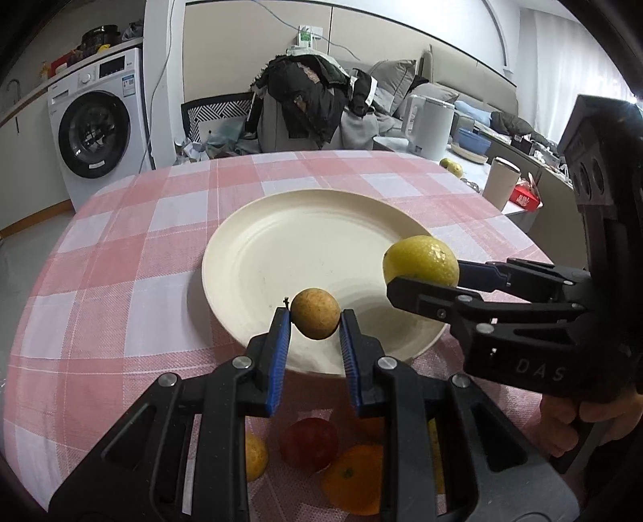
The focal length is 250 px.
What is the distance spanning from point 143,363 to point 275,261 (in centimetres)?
15.7

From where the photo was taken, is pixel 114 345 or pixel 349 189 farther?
pixel 349 189

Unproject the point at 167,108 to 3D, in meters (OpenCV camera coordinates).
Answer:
(-0.915, -0.897, 1.147)

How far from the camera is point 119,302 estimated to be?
18.5 cm

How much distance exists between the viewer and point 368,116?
1293 millimetres

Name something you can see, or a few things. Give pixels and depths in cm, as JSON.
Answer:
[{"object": "cream plate", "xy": [322, 209], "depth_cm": 30.7}, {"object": "checked tablecloth", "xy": [121, 281], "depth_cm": 20.4}, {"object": "small brown fruit", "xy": [316, 313], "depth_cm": 11.6}]

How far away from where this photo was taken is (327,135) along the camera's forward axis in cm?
121.9

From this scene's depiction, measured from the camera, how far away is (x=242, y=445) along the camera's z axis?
0.155 feet

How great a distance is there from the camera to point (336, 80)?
1.110 m

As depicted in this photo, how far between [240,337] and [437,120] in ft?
3.360

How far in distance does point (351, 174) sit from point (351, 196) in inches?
5.93

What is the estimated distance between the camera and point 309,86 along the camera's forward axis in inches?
40.61

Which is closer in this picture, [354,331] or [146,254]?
[354,331]

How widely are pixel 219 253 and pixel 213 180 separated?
218 millimetres

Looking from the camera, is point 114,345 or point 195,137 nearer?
point 114,345

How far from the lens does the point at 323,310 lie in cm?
11.8

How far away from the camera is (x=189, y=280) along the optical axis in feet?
0.719

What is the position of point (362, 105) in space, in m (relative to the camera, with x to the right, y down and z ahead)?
(0.278, -0.858, 1.242)
